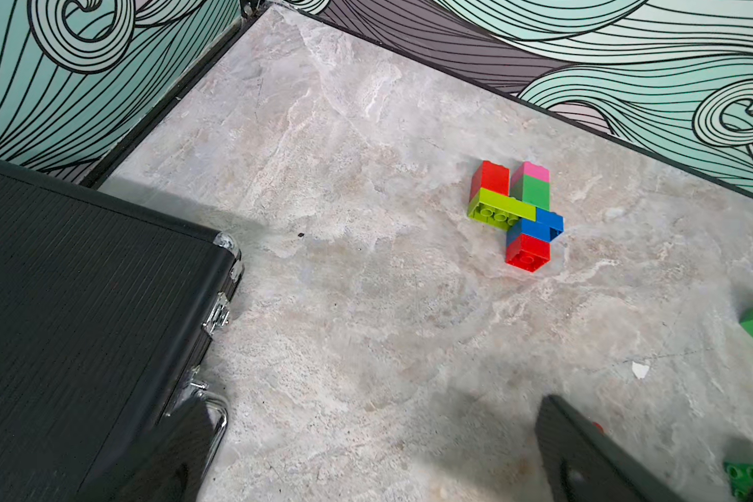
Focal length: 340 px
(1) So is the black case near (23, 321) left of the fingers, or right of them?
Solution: Left.
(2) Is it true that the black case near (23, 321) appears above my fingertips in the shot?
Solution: Yes.
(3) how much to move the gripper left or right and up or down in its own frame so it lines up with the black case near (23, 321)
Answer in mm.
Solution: Left by 222 mm, then down by 68 mm.
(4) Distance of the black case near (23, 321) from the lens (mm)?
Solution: 216 mm.
